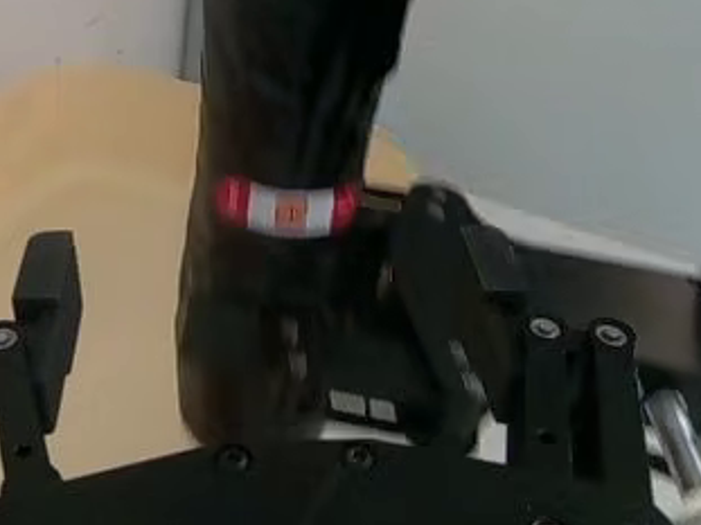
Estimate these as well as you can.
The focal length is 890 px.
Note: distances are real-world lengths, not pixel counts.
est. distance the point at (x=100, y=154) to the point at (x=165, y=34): 21.4 cm
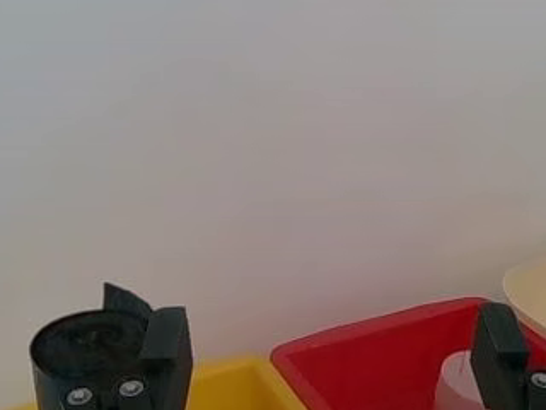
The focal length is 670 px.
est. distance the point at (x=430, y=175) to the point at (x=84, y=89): 27.0 cm
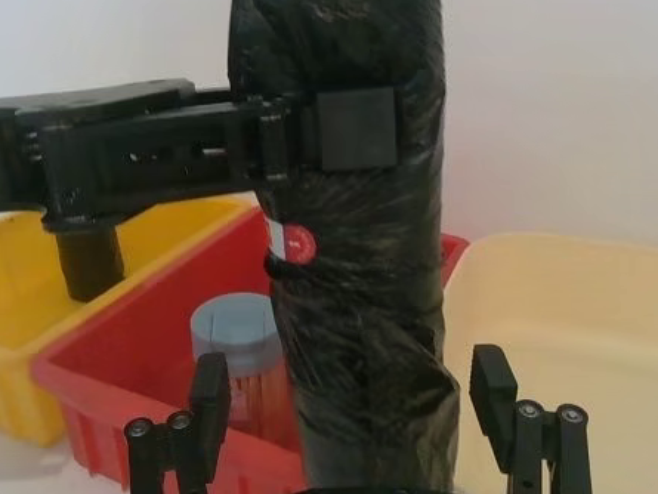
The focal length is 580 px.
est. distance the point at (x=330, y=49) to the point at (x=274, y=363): 20.3 cm
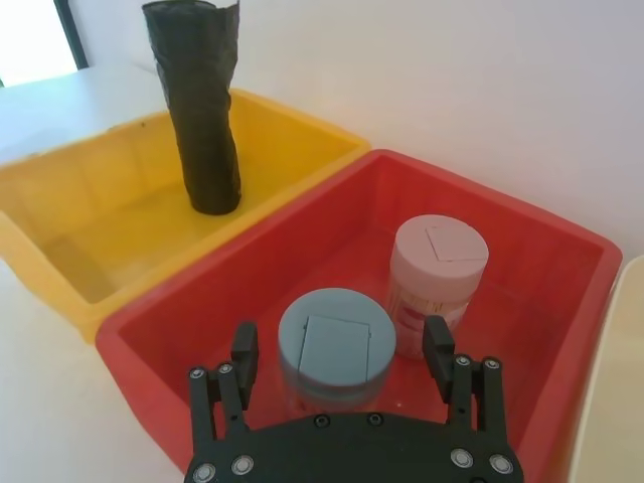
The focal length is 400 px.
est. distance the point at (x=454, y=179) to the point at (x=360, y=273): 9.8 cm
